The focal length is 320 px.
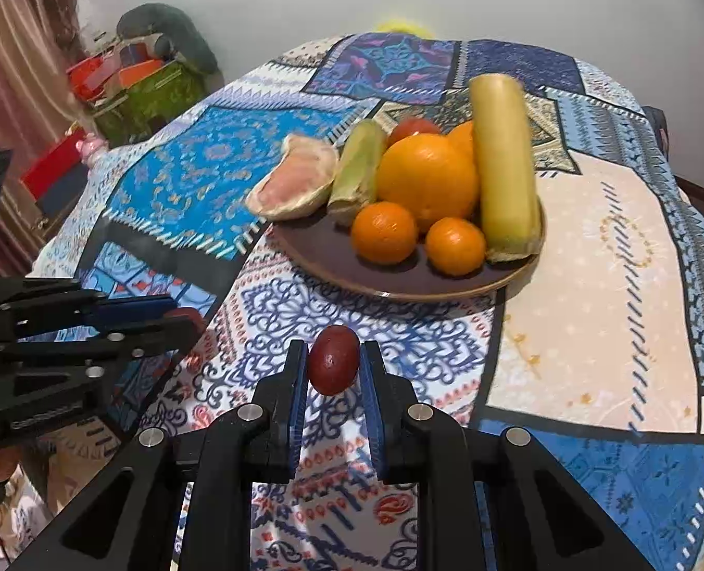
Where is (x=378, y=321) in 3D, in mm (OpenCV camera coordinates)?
(15, 20, 176)

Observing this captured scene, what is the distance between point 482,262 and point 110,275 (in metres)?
0.284

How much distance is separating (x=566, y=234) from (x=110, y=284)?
0.356 meters

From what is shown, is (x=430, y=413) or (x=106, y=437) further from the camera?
(x=106, y=437)

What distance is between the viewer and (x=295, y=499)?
12.1cm

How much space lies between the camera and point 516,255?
0.155m

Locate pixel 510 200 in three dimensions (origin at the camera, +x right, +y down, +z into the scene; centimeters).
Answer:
(8.5, -4.4, 15.3)

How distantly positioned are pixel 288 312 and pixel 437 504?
14.9 cm

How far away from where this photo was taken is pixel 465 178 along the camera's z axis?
0.541ft

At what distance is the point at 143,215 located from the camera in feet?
0.876

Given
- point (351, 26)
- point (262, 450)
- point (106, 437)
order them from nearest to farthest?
point (262, 450), point (106, 437), point (351, 26)

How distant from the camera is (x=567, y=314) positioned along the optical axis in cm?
15.9

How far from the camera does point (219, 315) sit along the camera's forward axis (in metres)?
0.193

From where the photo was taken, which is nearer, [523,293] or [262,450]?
[262,450]

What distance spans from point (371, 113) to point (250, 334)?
0.972ft

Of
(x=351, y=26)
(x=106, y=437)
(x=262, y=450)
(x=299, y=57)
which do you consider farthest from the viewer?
(x=351, y=26)

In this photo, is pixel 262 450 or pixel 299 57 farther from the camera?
pixel 299 57

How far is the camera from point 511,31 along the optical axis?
807mm

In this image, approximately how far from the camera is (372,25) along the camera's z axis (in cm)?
94.8

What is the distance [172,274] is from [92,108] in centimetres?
156.7

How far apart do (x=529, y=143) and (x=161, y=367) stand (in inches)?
10.11

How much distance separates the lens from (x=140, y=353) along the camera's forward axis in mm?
123

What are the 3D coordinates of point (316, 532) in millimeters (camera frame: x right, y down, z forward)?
(-13, 109, 110)
